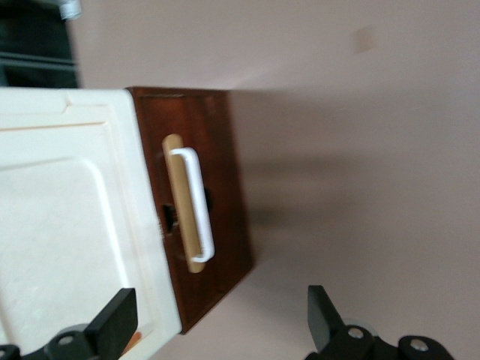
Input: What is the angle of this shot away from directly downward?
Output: 37°
